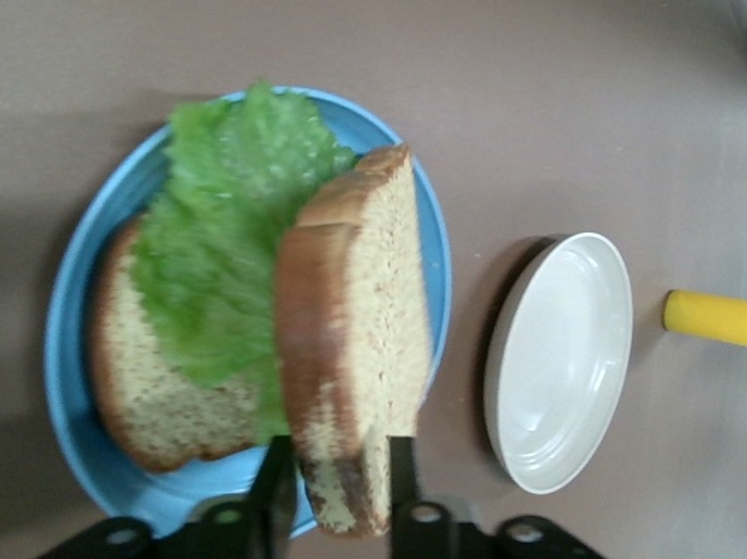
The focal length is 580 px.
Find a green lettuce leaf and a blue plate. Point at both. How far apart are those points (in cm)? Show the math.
Green lettuce leaf: pixel (249, 158), depth ≈ 20.2 cm
Blue plate: pixel (160, 498), depth ≈ 23.6 cm
Offset across the image ≈ 14.1 cm
Depth offset = 23.6 - 20.2 = 3.4 cm
Distance = √(offset across the image² + depth offset²) = √(14.1² + 3.4²) = 14.5 cm
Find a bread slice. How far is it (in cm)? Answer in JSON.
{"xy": [167, 422], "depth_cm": 22.3}
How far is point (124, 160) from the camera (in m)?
0.224
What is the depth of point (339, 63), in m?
0.289
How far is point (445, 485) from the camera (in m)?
0.397
